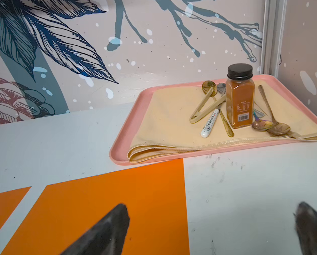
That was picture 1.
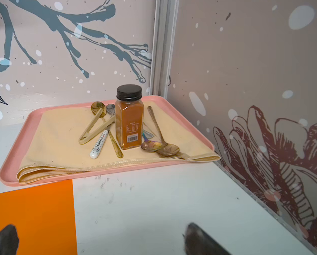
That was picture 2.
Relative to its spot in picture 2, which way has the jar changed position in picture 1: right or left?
right
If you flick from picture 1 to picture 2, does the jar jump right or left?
left
